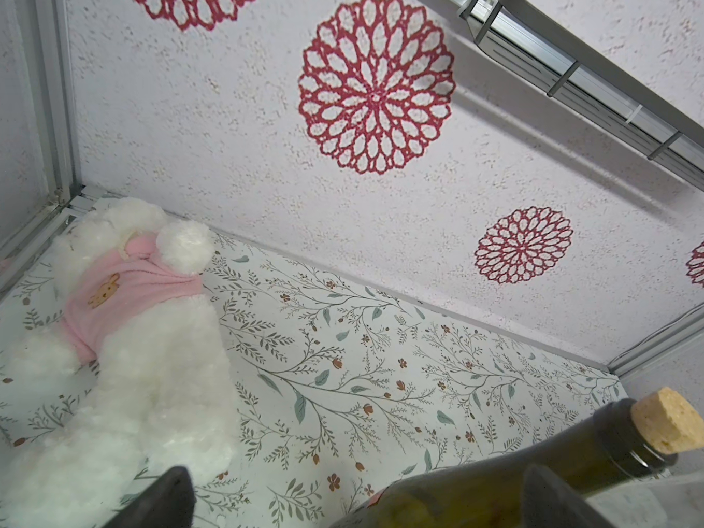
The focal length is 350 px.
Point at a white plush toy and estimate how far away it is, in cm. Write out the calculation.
Position in the image: (139, 318)
Edges: (7, 363), (228, 371)
Span in the image = sqrt((228 - 7)^2 + (371 - 363)^2) = 221 px
Actual span: about 20.6 cm
Distance from the camera = focal length * actual span / span in the image = 350 * 20.6 / 221 = 32.6 cm
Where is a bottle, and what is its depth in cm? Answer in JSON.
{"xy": [443, 519], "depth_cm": 21.4}
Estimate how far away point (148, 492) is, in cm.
8.0
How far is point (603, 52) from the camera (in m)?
0.424
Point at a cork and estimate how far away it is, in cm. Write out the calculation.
Position in the image: (667, 422)
Edges: (643, 437), (696, 411)
Span in the image = sqrt((696 - 643)^2 + (437 - 411)^2) = 59 px
Actual span: about 2.3 cm
Distance from the camera = focal length * actual span / span in the image = 350 * 2.3 / 59 = 13.6 cm
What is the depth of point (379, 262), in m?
0.645
